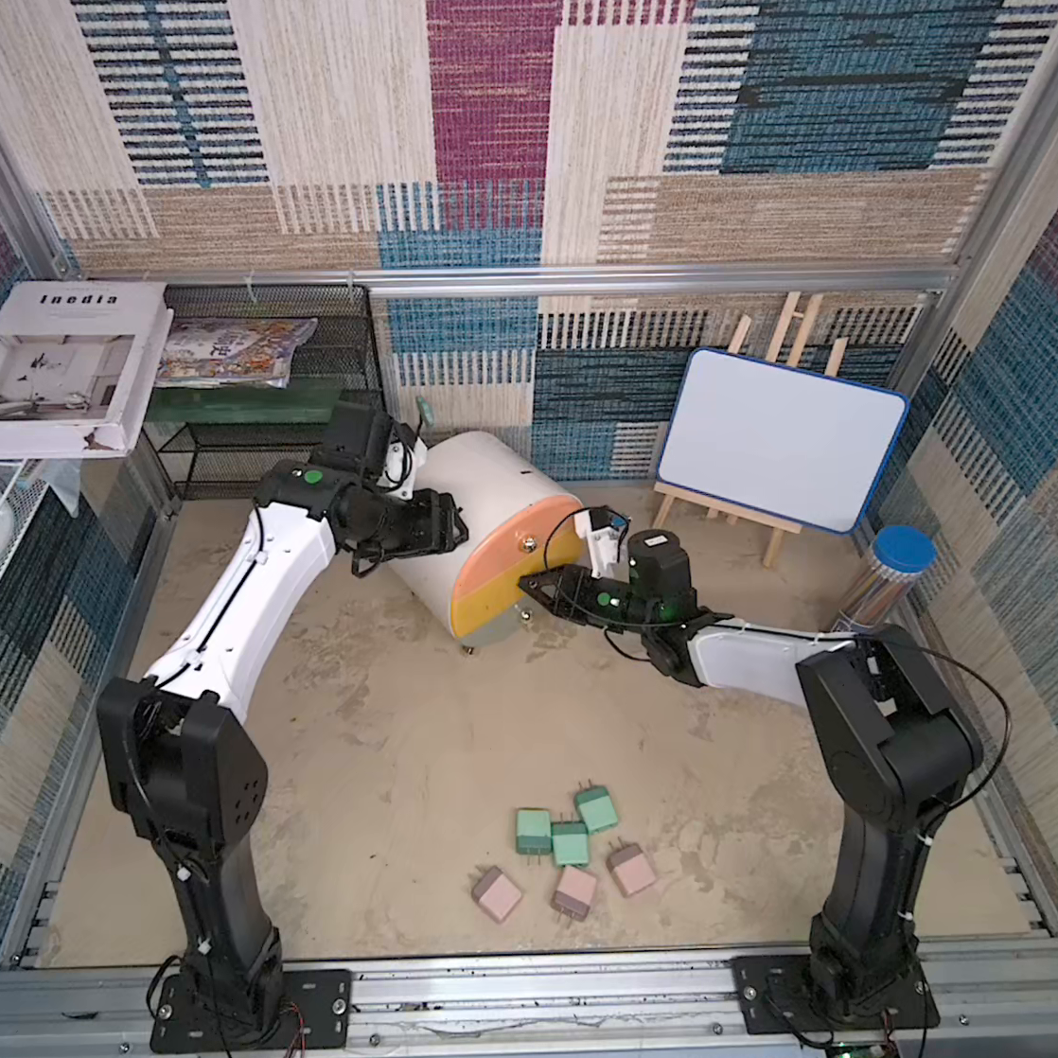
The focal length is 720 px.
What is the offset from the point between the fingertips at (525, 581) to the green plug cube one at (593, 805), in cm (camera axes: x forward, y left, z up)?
-6.5, -7.9, -27.0
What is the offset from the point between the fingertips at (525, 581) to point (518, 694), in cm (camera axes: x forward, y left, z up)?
5.3, 0.7, -15.7
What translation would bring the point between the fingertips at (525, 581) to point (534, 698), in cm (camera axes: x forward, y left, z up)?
5.2, -1.5, -16.3
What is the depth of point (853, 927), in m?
0.636
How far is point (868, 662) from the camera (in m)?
0.577
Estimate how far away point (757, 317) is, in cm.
103.0
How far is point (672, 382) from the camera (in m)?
1.120
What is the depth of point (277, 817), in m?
0.888
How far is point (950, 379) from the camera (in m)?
1.015
